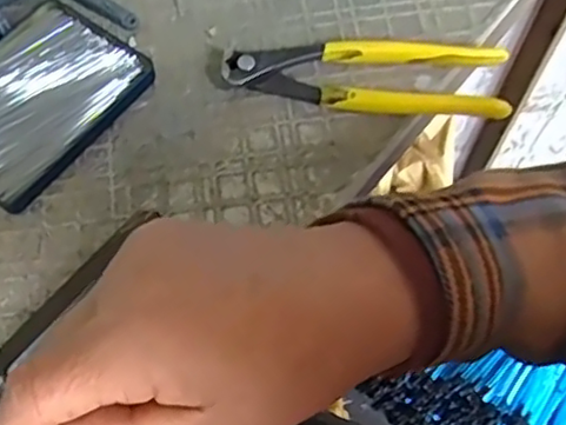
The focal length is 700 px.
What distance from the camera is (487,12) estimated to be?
0.47 metres

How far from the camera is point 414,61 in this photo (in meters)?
0.45

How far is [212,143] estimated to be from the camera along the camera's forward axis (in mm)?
421

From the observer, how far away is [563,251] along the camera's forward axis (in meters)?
0.24

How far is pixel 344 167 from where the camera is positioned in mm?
415

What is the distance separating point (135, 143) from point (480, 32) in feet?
0.73

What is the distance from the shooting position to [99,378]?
18.0 centimetres

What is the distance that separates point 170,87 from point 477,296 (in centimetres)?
27.6

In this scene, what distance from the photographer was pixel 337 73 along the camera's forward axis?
0.45 metres

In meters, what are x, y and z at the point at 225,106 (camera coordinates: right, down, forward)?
(-0.037, -0.063, 0.434)

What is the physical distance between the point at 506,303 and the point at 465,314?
0.061ft

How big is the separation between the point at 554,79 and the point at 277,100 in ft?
1.88

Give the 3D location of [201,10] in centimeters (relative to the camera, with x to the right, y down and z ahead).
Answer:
(-5.5, -13.1, 47.1)

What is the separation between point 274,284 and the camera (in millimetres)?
198

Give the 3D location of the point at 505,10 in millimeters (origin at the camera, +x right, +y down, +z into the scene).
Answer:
(137, -125, 474)

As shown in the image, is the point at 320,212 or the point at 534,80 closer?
the point at 320,212

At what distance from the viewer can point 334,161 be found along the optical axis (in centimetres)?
41.7

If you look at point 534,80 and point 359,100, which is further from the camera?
point 534,80

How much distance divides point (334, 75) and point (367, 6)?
2.34 inches
